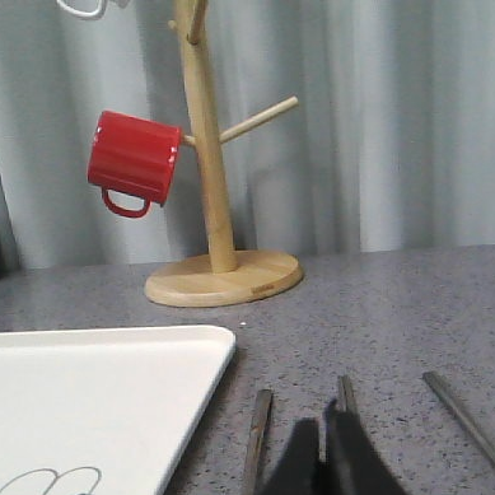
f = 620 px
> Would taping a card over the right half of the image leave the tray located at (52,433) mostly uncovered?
yes
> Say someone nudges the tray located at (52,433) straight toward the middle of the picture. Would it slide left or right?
right
